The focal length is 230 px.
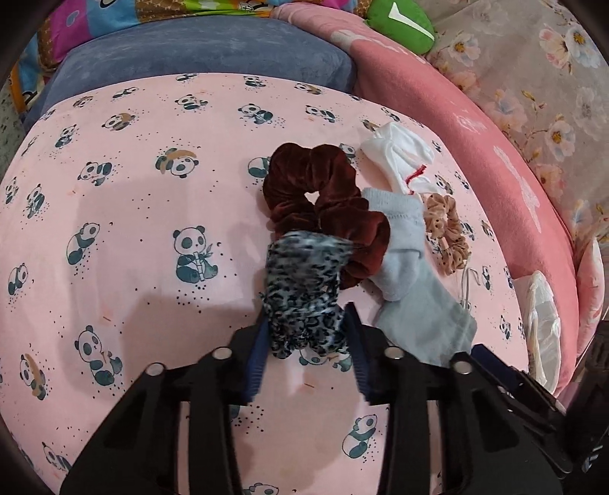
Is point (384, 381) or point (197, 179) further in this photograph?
point (197, 179)

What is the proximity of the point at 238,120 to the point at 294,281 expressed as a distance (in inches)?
6.45

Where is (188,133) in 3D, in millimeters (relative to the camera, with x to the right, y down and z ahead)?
(-101, -96, 159)

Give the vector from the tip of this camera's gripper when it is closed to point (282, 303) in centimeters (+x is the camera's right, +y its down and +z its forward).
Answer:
(-1.2, -1.1, -3.0)

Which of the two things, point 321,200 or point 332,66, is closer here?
point 321,200

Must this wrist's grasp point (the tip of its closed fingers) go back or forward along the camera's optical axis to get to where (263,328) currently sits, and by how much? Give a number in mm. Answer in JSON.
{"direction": "back", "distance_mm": 34}

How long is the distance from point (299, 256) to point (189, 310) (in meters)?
0.069

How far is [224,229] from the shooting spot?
5.37 inches

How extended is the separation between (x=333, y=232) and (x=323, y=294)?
0.099ft

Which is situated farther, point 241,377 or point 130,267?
point 130,267

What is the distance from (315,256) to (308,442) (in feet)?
0.352

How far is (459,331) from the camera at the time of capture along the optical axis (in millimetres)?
159

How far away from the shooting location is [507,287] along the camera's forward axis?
0.236 m

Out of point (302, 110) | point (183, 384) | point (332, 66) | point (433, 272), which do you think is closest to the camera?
point (183, 384)

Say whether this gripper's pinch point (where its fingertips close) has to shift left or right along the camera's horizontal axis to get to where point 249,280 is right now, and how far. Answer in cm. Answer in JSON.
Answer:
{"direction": "left", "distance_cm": 3.4}

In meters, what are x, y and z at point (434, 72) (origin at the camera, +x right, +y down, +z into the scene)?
(0.445, -0.632, 0.567)

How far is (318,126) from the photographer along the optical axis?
0.696 feet

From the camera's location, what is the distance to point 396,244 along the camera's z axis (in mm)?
127

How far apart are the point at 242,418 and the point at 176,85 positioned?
1.006ft

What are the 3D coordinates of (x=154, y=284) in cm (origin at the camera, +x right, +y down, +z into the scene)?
(-8.6, 1.9, 10.8)

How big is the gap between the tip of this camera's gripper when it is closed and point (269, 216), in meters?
0.066

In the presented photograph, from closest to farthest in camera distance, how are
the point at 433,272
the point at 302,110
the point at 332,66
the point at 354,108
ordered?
the point at 433,272 → the point at 302,110 → the point at 354,108 → the point at 332,66

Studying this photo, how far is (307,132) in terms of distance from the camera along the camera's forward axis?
0.662ft

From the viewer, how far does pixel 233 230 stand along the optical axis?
0.138m

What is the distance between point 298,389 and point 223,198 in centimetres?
12.6

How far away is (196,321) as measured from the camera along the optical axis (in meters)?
0.109

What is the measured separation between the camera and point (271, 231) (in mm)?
147
